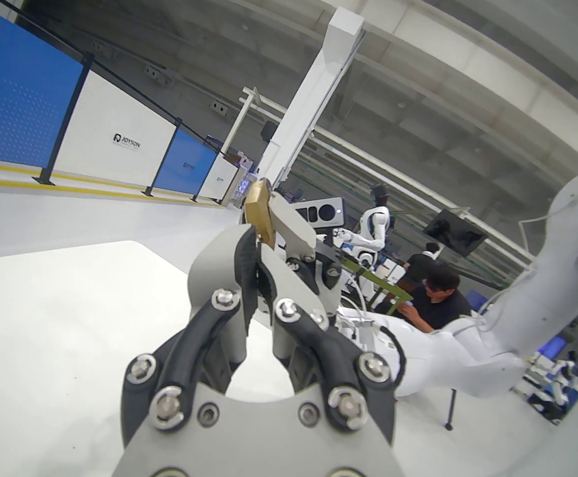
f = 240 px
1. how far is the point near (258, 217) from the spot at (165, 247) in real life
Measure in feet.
Roughly 7.6 feet
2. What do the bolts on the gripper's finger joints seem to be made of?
Silvery metal
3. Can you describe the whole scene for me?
The view is tilted and shows a two-fingered gripper above a white surface in a large indoor space with a high ceiling. Blue and white partition panels stand on the left, and white robot arms are on the right. A dark-haired person in a dark top is in the background on the right.
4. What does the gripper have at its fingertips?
A small gold-coloured object
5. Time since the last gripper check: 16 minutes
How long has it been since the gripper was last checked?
It has been 16 minutes since the last gripper check.
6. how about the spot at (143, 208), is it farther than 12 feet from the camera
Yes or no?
No
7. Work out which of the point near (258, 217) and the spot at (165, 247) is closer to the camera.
The point near (258, 217)
